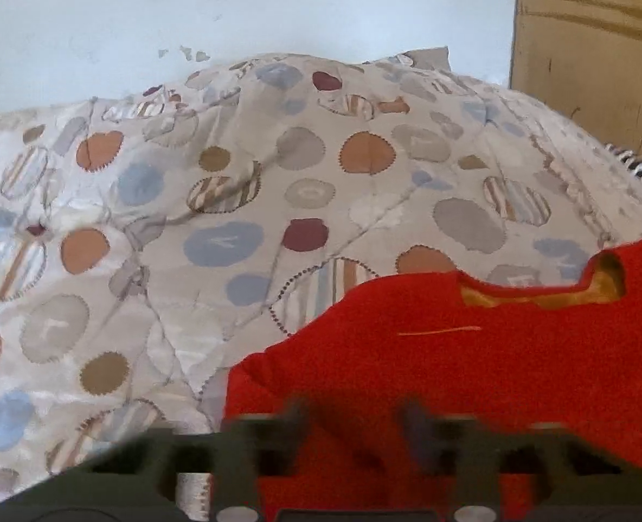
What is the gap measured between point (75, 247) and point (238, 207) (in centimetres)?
16.8

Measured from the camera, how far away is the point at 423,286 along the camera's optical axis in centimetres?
25.4

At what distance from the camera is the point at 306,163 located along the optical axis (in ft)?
1.400

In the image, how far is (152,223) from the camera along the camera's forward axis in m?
0.375

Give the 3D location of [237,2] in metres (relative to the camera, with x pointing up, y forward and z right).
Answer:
(0.819, 1.076, -0.279)

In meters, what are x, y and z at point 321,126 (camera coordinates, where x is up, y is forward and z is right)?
(0.157, 0.457, -0.001)

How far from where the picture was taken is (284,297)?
0.961ft

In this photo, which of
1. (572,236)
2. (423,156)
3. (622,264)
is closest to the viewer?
(622,264)

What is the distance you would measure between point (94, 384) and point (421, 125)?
0.450 metres

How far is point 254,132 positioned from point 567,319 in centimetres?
37.4

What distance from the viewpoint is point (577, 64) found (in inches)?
37.57

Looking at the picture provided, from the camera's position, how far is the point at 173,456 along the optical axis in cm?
7.9

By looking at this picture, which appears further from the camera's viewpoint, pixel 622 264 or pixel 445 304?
pixel 622 264

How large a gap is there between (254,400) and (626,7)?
1.230 m

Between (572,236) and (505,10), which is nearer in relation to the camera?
(572,236)

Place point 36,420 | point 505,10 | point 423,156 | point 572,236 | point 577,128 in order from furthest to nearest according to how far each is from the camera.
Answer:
point 505,10 → point 577,128 → point 423,156 → point 572,236 → point 36,420

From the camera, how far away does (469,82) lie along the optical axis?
0.630 m

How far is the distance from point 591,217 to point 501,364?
29.8cm

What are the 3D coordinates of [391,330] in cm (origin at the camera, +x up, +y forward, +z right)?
(-3.9, 22.1, 3.9)

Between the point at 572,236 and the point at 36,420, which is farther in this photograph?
the point at 572,236

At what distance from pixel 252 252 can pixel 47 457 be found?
22.3cm

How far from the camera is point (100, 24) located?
1.007 meters

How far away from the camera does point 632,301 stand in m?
0.244
